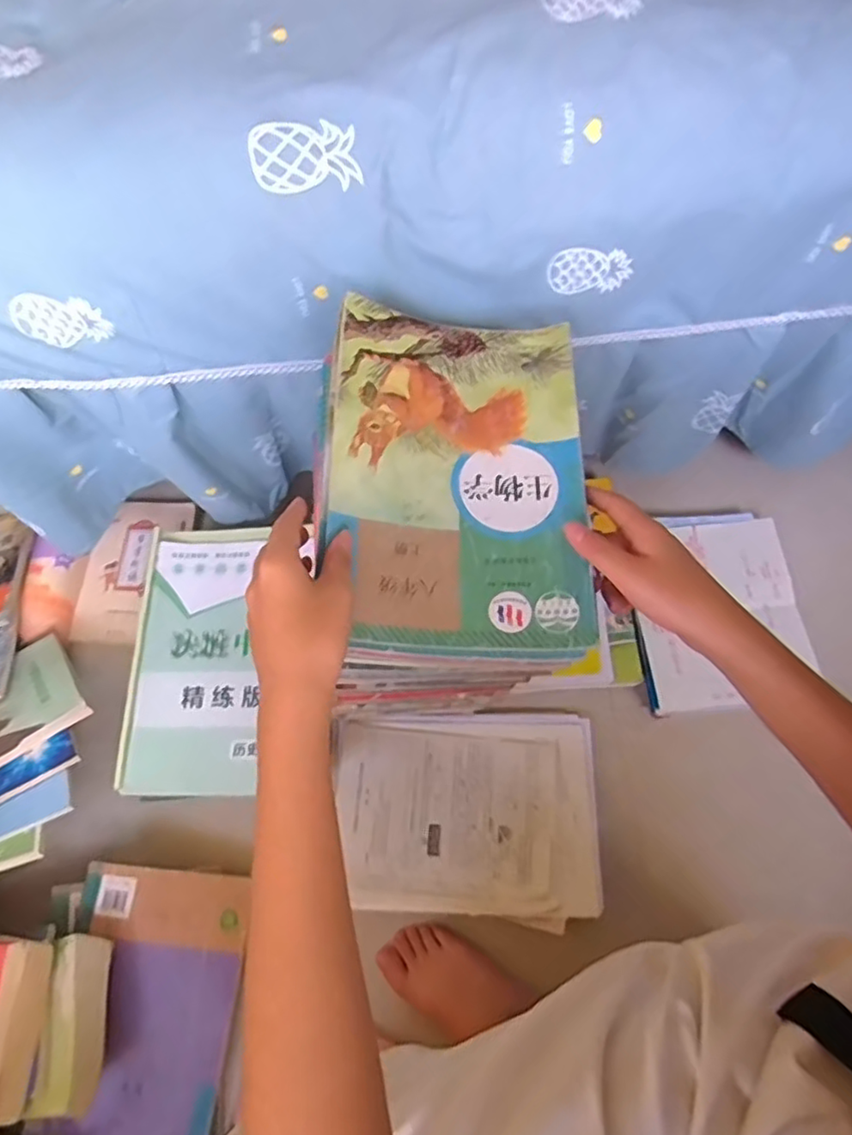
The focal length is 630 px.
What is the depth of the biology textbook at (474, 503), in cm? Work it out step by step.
Opposite edges: (458, 326), (458, 664)
True span ≈ 24.4 cm
Span in the image = 664 - 326 = 338 px
Depth = focal length * true span / span in the image = 630 * 24.4 / 338 = 45.5 cm
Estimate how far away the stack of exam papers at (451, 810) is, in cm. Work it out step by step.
Opposite edges: (338, 823), (597, 823)
True span ≈ 30.5 cm
Span in the image = 597 - 338 = 259 px
Depth = focal length * true span / span in the image = 630 * 30.5 / 259 = 74.2 cm
